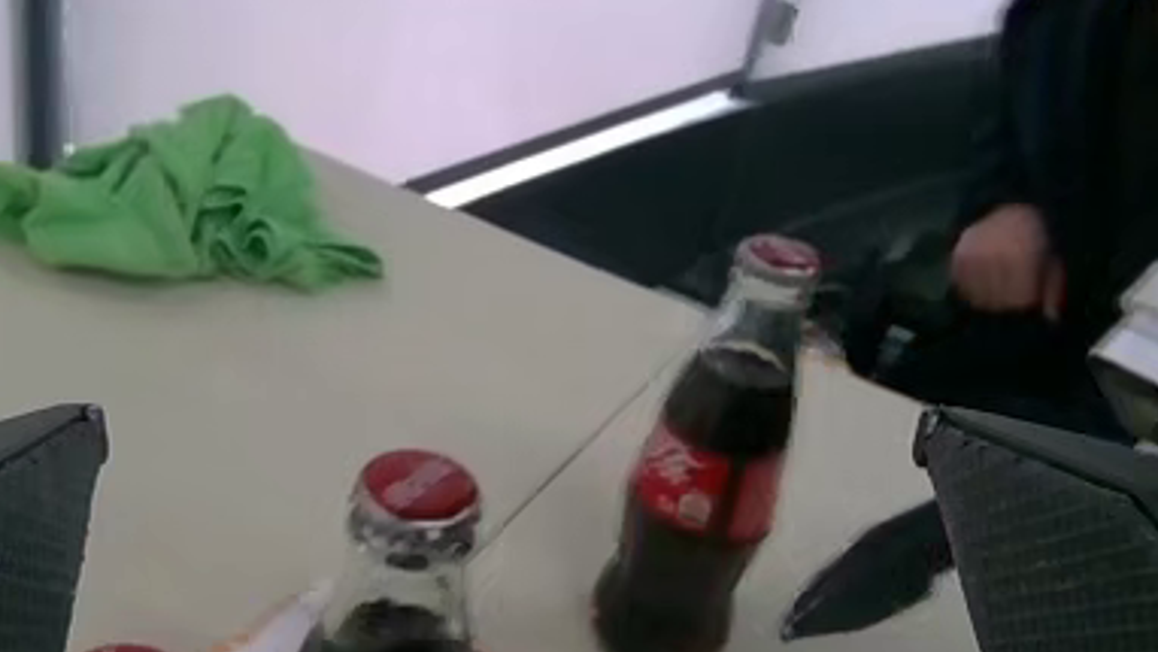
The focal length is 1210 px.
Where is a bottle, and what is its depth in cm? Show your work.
Location: (698, 501)
Endpoints: (654, 436), (777, 478)
Apparent span = √((777 - 654)² + (478 - 436)²) = 130 px
True span ≈ 4.6 cm
Depth = focal length × true span / apparent span = 1210 × 4.6 / 130 = 42.8 cm
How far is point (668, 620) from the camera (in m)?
0.460
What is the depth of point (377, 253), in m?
0.743
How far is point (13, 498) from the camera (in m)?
0.082
